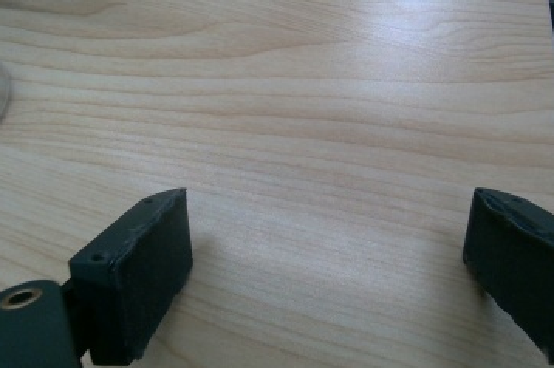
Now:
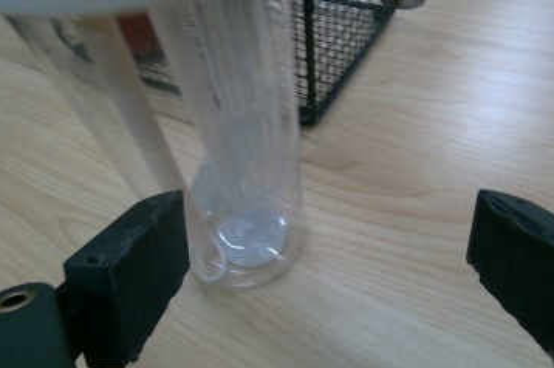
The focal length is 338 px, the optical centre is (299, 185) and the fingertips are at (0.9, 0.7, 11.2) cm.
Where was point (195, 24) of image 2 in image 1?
out of view
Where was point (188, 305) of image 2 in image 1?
out of view
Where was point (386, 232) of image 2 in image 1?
[135, 82]
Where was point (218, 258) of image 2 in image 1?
out of view
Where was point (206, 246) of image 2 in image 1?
out of view
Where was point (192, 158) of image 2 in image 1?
out of view
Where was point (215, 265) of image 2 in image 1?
out of view
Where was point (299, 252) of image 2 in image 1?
out of view
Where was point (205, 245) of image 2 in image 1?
out of view
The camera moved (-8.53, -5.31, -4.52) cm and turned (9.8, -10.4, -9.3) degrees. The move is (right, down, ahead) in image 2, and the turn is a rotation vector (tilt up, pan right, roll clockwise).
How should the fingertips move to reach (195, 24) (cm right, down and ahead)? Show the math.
In image 1: out of view, so can't triangulate
Depth ≈ 11.2 cm
Right of the camera = (x - centre x) × depth / focal length = (195 - 299) × 11.2 / 338 = -3.4 cm
Down from the camera = (y - centre y) × depth / focal length = (24 - 185) × 11.2 / 338 = -5.3 cm
Offset = (right, down, depth) - fingertips = (-3.4, -5.3, 11.2) - (0.9, 0.7, 11.2) = (-4.3, -6.0, 0.0) cm
If I closed now, would that point be between the fingertips? no
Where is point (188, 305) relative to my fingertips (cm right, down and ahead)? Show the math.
In image 1: out of view, so can't triangulate
Depth ≈ 17.6 cm
Right of the camera = (x - centre x) × depth / focal length = (188 - 299) × 17.6 / 338 = -5.8 cm
Down from the camera = (y - centre y) × depth / focal length = (305 - 185) × 17.6 / 338 = 6.2 cm
Offset = (right, down, depth) - fingertips = (-5.8, 6.2, 17.6) - (0.9, 0.7, 11.2) = (-6.7, 5.5, 6.4) cm
If I closed now, would that point be between the fingertips? no
